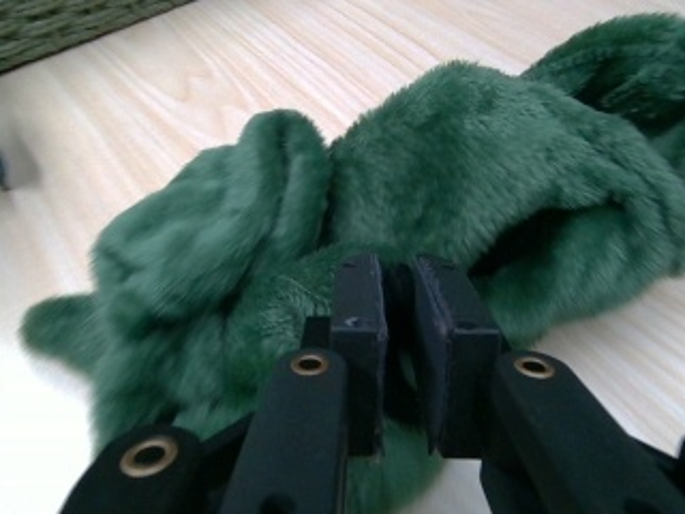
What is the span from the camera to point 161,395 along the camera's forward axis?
0.397 ft

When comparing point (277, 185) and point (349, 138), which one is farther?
point (349, 138)

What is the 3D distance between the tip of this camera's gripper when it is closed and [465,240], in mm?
29

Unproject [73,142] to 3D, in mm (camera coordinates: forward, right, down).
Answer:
(245, -141, -60)

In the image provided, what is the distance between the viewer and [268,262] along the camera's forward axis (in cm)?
12.6

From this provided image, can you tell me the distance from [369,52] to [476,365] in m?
0.25

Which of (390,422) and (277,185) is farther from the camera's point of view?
(277,185)

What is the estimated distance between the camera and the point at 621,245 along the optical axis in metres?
0.14

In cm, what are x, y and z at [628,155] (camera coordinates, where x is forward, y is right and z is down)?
(13.2, 8.2, -2.9)

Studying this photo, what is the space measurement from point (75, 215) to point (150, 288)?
0.13 meters

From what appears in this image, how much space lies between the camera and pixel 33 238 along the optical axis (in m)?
0.21

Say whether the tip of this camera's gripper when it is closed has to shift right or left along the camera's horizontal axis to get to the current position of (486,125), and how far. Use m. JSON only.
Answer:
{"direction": "right", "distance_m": 0.034}

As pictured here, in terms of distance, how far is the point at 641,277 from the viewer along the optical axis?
13.5 cm

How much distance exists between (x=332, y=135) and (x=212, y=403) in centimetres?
16.0

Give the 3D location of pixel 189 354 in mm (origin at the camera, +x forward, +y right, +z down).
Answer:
(122, -40, 26)

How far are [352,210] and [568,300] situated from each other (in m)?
0.07

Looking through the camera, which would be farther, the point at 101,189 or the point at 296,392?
the point at 101,189

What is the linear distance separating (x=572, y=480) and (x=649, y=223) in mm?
110

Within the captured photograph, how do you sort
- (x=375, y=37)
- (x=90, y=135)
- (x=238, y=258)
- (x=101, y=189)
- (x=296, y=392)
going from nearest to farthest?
(x=296, y=392)
(x=238, y=258)
(x=101, y=189)
(x=90, y=135)
(x=375, y=37)

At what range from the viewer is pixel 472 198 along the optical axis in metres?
0.13

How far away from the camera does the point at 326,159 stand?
14.0cm

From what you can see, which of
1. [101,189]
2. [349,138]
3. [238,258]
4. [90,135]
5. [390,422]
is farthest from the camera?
[90,135]

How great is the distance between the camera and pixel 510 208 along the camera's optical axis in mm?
122

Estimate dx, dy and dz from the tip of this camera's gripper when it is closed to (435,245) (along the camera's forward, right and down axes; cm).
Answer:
(1.6, 1.6, -1.0)

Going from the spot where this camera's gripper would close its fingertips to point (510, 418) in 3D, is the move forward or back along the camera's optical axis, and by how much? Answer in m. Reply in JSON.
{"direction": "back", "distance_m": 0.051}

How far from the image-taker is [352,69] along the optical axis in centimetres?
27.0

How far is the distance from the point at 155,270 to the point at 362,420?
0.07 metres
